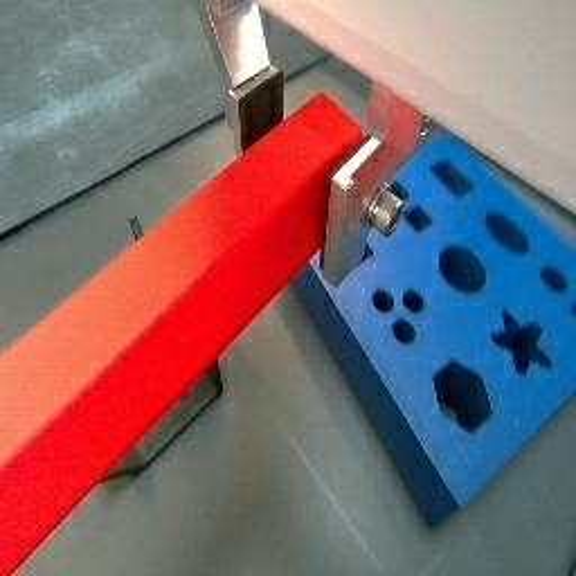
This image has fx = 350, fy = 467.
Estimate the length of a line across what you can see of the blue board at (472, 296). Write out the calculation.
Physical span ≈ 23.0 cm
Opposite edges: (365, 407), (543, 225)
Apparent span = √((543 - 365)² + (407 - 225)²) = 255 px
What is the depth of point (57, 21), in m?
0.412
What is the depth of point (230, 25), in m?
0.126
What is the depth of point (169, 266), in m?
0.108
